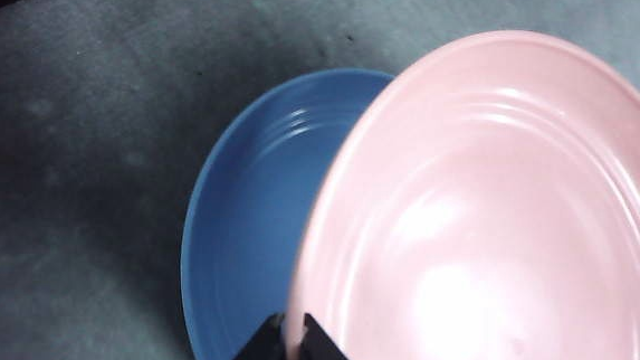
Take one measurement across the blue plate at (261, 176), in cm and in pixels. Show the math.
Actual size ≈ 14.1 cm
Edge pixels: (192, 349), (320, 72)
Size in the image = √((320 − 192)² + (349 − 72)²) = 305 px
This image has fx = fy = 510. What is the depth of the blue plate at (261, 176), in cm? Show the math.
Depth = focal length × actual size ÷ size in the image = 510 × 14.1 ÷ 305 = 23.6 cm
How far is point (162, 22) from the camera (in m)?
0.253
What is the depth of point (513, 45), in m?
0.156
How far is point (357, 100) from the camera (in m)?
0.269
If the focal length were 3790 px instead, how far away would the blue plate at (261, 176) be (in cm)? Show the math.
Depth = focal length × actual size ÷ size in the image = 3790 × 14.1 ÷ 305 = 175.2 cm
